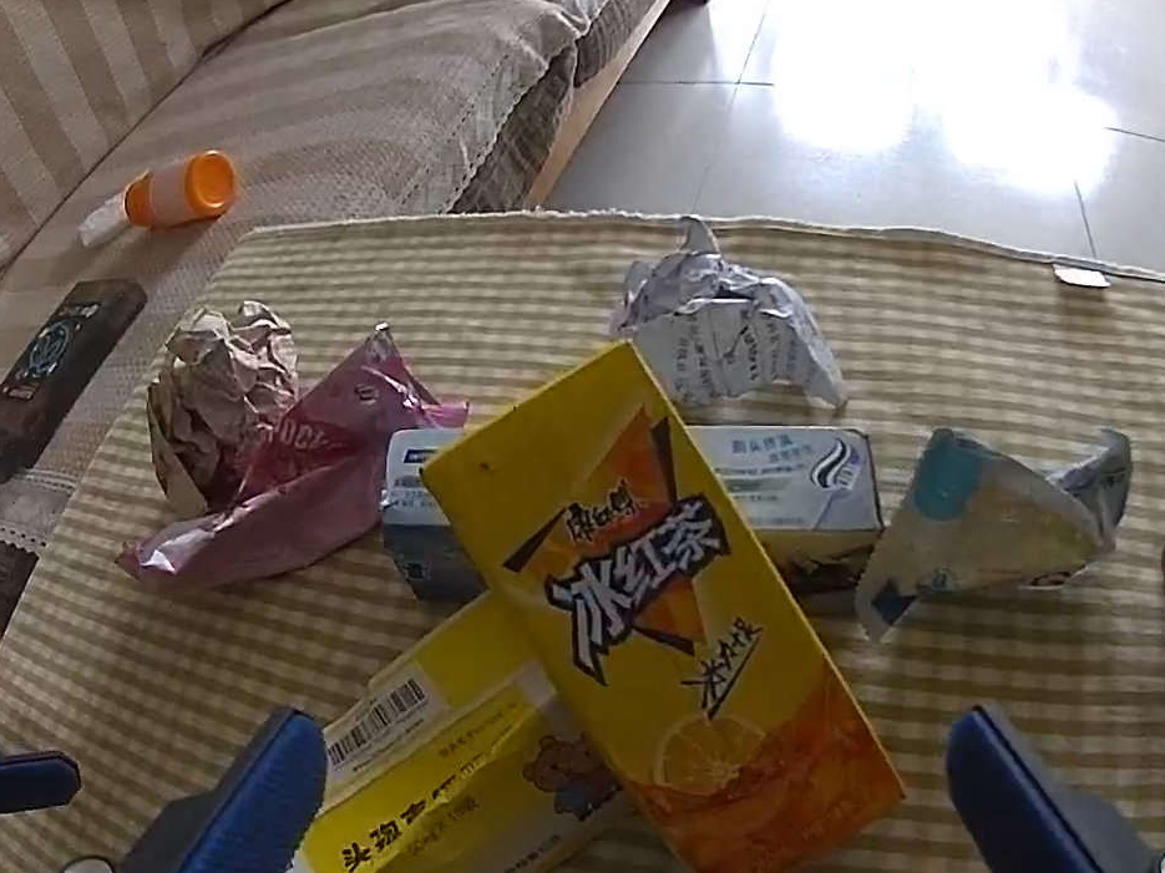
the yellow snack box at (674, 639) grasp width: 5.6 cm
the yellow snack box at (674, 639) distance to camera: 16.8 cm
